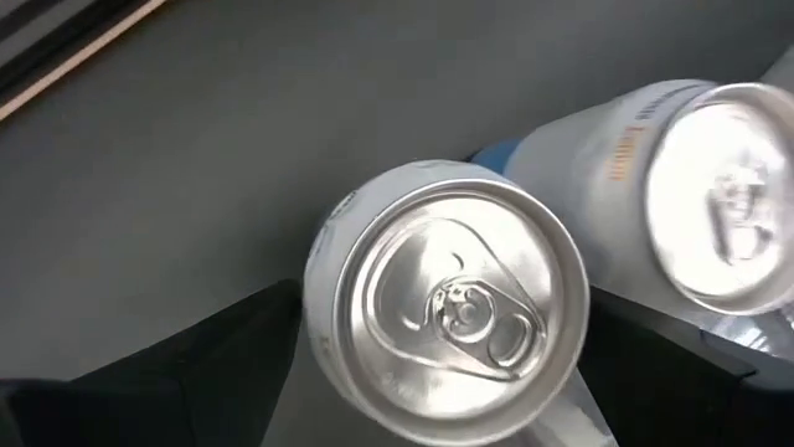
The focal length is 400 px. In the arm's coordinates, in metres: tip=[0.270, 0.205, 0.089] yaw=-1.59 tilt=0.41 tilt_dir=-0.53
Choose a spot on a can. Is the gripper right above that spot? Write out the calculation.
Can: at (447, 298)
Spot straight below the gripper: (437, 298)
Offset right in the image ≈ -0.006 m (measured in the arm's xy plane; from this camera angle, the point appears right of the landing spot)
Offset up in the image ≈ 0.005 m
Image right, in the arm's axes = (cos(yaw), sin(yaw)) = (cos(-1.59), sin(-1.59)) = (-0.019, -1.000)
Image up, in the arm's axes = (-sin(yaw), cos(yaw)) = (1.000, -0.019)
Move = offset right × image right + offset up × image up = -0.006 × (-0.019, -1.000) + 0.005 × (1.000, -0.019) = (0.005, 0.006) m
Goal = tip + move = (0.270, 0.205) + (0.005, 0.006) = (0.275, 0.211) m
Distance to move = √(0.005² + 0.006²) = 0.008 m
Lined up (within 0.02 m)? 0.008 < 0.02, so yes
